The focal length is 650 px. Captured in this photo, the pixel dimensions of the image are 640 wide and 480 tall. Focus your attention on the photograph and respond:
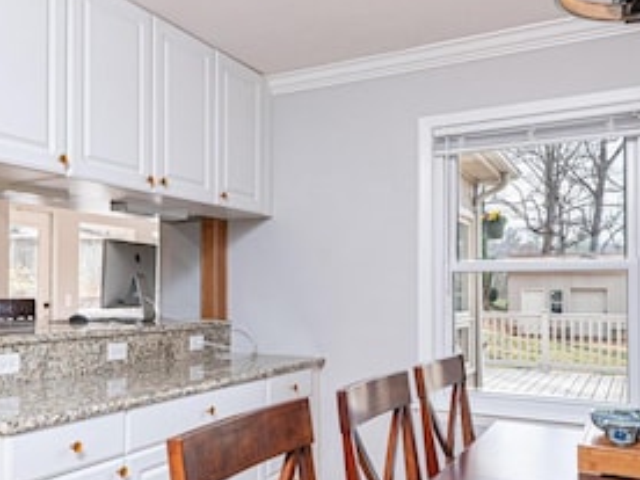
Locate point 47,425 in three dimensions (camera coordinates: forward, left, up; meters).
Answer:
(1.72, 0.76, -0.52)

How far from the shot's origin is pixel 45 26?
87.3 inches

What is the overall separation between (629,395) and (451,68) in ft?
5.50

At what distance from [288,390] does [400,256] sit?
853 mm

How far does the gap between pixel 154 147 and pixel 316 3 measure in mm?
895

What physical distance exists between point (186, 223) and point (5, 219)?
142 cm

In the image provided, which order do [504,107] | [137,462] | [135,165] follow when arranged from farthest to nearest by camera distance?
1. [504,107]
2. [135,165]
3. [137,462]

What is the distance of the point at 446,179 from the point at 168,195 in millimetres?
1355

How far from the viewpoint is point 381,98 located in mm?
3400

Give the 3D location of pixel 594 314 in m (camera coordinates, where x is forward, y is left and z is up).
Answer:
(3.01, -1.20, -0.34)

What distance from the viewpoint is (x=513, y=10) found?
9.47ft

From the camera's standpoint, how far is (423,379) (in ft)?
6.75

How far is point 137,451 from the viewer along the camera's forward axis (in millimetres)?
2093

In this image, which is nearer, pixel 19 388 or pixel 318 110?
pixel 19 388

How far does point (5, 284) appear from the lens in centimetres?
428

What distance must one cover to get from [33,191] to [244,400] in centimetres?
124

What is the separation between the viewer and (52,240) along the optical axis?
652 cm

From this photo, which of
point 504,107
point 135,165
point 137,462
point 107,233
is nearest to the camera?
point 137,462

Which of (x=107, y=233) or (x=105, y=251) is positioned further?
(x=107, y=233)

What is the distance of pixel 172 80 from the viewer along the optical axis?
2.88 meters

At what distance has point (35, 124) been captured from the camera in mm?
2161

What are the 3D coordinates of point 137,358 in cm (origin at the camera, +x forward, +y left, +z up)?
(286, 84, -54)

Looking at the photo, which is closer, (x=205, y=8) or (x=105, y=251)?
(x=205, y=8)
